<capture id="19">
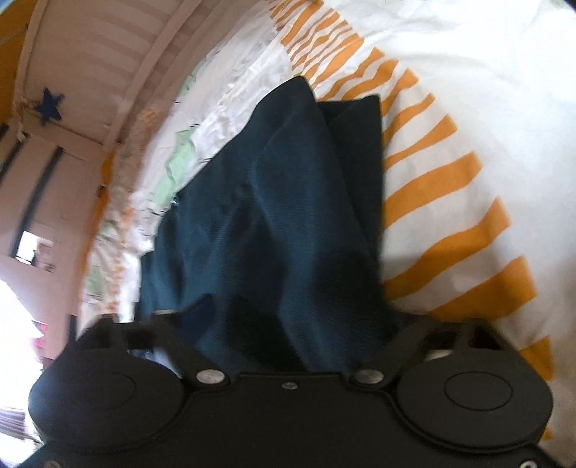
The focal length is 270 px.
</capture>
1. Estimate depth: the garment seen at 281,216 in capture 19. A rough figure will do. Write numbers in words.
One hundred fifty-two millimetres
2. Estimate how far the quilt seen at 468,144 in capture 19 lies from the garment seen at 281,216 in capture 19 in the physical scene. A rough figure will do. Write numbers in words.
One hundred thirteen millimetres
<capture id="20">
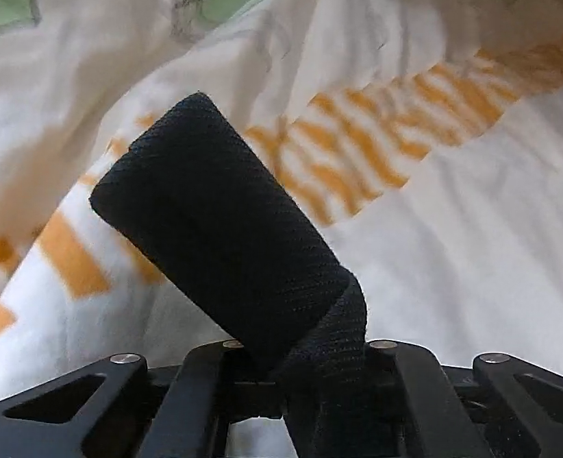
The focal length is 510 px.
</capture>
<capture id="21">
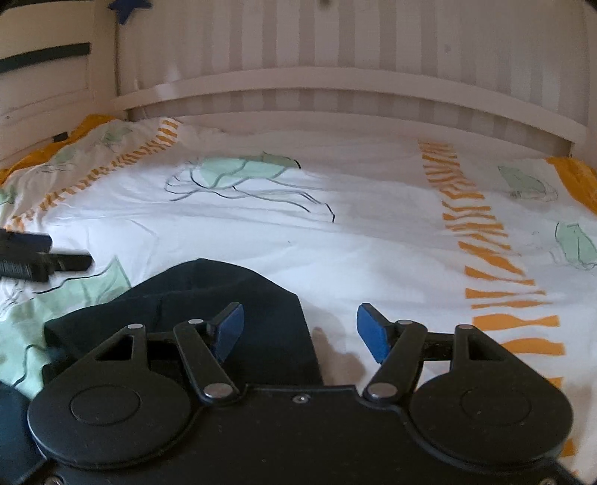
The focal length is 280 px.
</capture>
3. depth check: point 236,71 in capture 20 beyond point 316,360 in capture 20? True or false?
True
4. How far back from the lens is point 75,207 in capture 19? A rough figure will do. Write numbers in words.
One thousand eighty-seven millimetres
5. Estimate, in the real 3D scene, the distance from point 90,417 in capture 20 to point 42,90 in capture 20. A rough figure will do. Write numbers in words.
Two hundred fifteen millimetres
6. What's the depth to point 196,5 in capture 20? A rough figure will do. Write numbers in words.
Three hundred sixty millimetres
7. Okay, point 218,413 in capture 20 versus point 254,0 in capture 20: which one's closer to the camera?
Point 218,413 in capture 20
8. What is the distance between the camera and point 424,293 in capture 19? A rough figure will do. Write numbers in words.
One hundred fourteen millimetres
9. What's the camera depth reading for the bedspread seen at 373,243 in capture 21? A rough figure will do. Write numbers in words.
Two hundred eighty-seven millimetres
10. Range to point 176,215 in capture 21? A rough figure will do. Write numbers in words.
Three hundred forty-seven millimetres
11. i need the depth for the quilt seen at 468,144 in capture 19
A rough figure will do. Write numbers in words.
One hundred fourteen millimetres
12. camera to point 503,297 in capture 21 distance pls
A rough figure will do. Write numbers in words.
Two hundred twenty-three millimetres
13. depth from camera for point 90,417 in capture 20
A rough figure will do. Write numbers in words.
Seventy-three millimetres
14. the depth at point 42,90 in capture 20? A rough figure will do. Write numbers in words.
Two hundred thirty-nine millimetres
